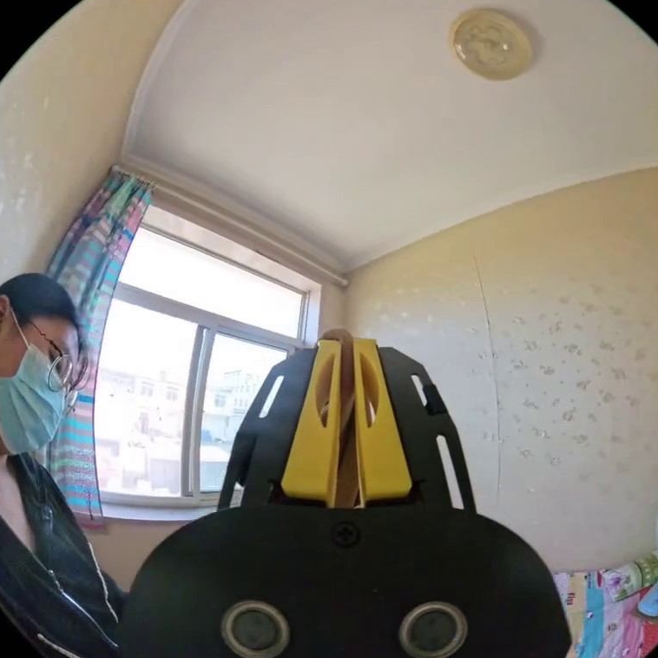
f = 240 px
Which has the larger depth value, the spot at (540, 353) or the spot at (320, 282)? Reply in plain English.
I think the spot at (320, 282).
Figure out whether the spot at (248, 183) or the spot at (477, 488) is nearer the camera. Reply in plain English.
The spot at (477, 488) is closer to the camera.
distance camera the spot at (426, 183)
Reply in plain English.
1.50 m from the camera.
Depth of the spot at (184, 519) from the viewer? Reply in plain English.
Somewhere near 1.09 m.
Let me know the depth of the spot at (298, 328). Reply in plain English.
Close to 2.40 m.
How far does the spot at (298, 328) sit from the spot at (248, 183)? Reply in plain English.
That's roughly 1.38 m.
